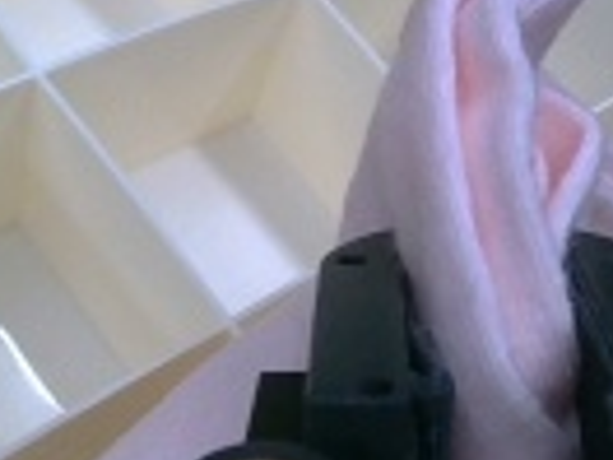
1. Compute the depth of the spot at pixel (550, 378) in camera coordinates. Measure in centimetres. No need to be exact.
Estimated at 8 cm.
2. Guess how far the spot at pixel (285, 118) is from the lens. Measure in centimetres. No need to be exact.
Its depth is about 24 cm.
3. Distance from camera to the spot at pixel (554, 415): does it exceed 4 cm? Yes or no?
Yes
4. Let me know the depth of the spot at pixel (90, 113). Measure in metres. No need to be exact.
Maybe 0.21 m.
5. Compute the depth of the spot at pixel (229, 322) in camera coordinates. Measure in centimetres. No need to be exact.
Looks like 17 cm.
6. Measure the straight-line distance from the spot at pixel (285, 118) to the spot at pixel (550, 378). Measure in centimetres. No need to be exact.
It's about 16 cm.
